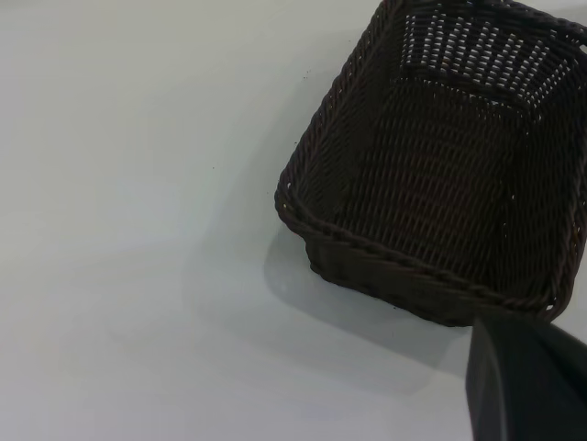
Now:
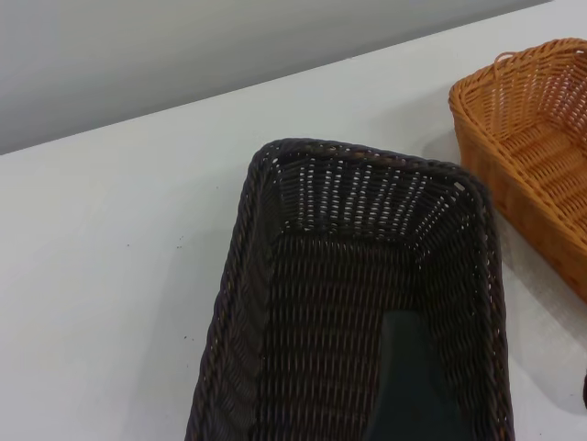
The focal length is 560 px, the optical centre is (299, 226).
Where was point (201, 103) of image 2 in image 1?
out of view
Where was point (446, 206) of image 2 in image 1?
[567, 69]
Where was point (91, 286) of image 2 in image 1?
[227, 89]
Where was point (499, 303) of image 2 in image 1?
out of view
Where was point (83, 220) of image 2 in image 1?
[230, 41]
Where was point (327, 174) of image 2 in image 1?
[459, 20]
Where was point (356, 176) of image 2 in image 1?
[485, 26]
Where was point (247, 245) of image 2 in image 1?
[371, 48]
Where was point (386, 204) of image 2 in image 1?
[508, 62]
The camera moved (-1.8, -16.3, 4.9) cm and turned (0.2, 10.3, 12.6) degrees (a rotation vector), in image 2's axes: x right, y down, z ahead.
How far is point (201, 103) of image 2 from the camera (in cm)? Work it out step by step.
In image 1: out of view, so can't triangulate
Depth ≈ 65.3 cm
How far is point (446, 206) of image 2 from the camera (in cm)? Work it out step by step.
In image 1: (567, 69)
Lens distortion: small
Corrected for the turn = (567, 69) rotated by (-0.2, -10.3, -12.6) degrees = (416, 40)
Disparity in y = 40 - 206 = -166 px
Pixels from centre = 40 - 226 = -186 px
Depth = (focal length × move down - pixels from centre × move ahead) / disparity = (560 × (-16.3) - (-186) × 4.9) / (-166) = (-9128 - (-911.4)) / (-166) = -8216.6 / (-166) = 49.5 cm
